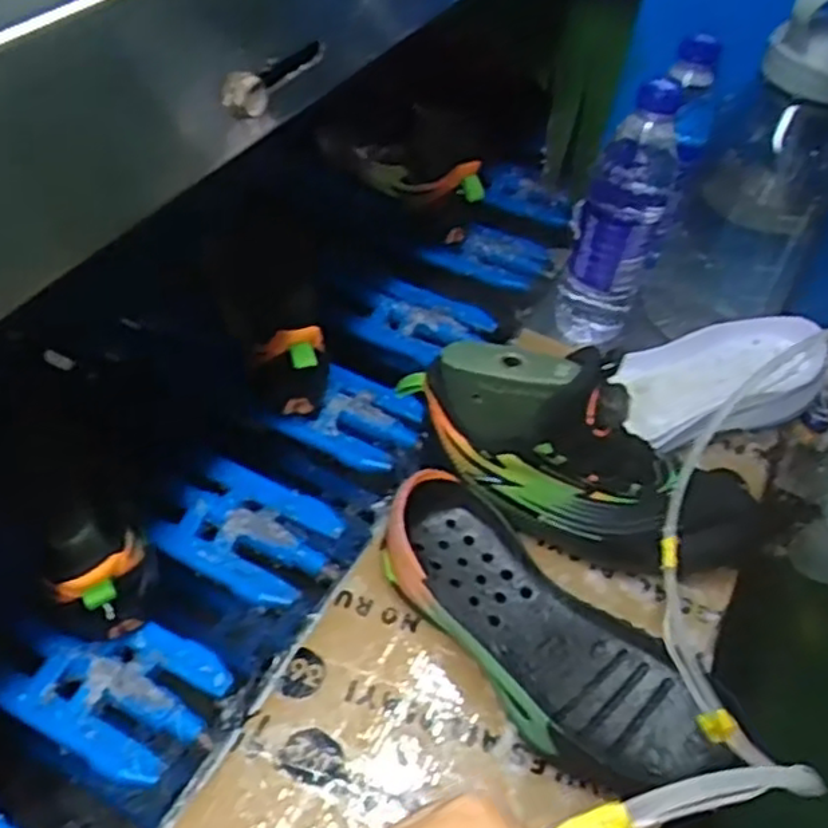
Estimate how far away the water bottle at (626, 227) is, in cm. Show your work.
Opposite edges: (671, 79), (570, 342)
True span ≈ 23.2 cm
Apparent span = sqrt((671 - 570)^2 + (342 - 79)^2) = 282 px
Focal length ≈ 840 px
Depth = focal length * true span / apparent span = 840 * 23.2 / 282 = 69.1 cm
